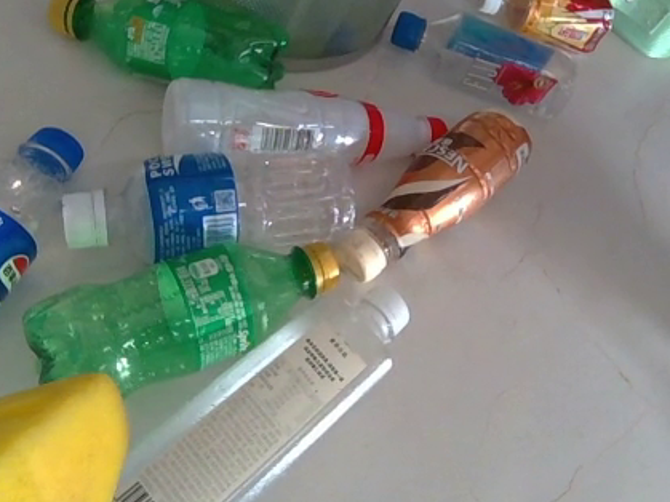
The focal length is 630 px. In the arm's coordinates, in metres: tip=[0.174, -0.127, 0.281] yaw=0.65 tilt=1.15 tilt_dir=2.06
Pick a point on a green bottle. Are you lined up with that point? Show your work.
Green bottle: pixel (154, 309)
Going straight down, the gripper lands: below the image
Offset right in the image ~ -0.056 m
Offset up in the image ~ 0.105 m
Image right, in the arm's axes = (cos(yaw), sin(yaw)) = (cos(0.65), sin(0.65)) = (0.796, 0.605)
Image up, in the arm's axes = (-sin(yaw), cos(yaw)) = (-0.605, 0.796)
Move = offset right * image right + offset up * image up = -0.056 * (0.796, 0.605) + 0.105 * (-0.605, 0.796) = (-0.108, 0.050) m
Target = tip + move = (0.174, -0.127) + (-0.108, 0.050) = (0.066, -0.077) m
Distance to move = sqrt((-0.108)**2 + 0.050**2) = 0.119 m
Lined up (within 0.02 m)? 0.119 >= 0.02, so no
